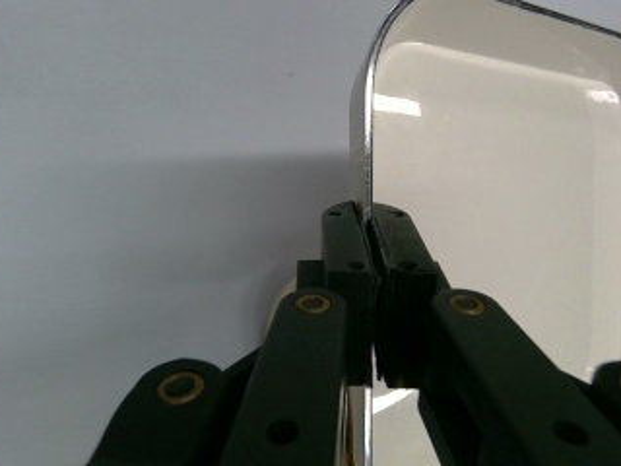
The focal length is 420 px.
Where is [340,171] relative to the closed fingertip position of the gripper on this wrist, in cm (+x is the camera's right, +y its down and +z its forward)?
(0.4, -3.5, 11.4)

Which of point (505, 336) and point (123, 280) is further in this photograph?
point (123, 280)

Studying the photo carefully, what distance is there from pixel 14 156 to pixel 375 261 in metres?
0.154

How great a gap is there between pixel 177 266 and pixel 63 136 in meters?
0.071

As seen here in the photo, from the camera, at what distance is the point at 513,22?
0.453 feet

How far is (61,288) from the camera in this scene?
0.173 m

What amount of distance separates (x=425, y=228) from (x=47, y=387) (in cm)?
16.3

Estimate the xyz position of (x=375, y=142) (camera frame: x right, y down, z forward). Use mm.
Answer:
(23, -32, 148)

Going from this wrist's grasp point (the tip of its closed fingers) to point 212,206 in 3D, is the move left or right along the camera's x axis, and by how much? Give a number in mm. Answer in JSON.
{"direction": "left", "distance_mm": 58}

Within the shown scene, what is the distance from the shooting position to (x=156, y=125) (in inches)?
7.35

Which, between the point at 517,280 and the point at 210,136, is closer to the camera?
the point at 517,280

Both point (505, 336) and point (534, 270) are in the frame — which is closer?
point (505, 336)

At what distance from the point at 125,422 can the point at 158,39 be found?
0.177 m

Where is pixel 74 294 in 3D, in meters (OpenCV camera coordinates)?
(-0.097, 0.025, 0.175)

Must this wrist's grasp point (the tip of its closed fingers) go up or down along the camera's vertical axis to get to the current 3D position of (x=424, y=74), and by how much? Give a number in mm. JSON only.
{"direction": "up", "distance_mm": 61}

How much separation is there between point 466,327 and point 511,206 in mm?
115

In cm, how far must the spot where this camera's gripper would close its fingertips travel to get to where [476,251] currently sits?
7.4

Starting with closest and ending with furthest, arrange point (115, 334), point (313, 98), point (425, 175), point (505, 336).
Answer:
point (505, 336), point (425, 175), point (115, 334), point (313, 98)

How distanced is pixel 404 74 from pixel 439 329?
110 mm

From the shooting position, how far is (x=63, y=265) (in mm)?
173

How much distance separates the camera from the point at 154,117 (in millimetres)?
186

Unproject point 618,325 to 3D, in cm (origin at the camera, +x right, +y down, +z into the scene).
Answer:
(13.4, 4.0, 17.9)

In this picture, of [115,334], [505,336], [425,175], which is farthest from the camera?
[115,334]

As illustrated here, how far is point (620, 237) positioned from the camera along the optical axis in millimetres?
179

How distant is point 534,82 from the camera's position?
167 millimetres

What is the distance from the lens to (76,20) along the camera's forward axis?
0.568 ft

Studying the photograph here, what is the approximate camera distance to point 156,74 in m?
0.186
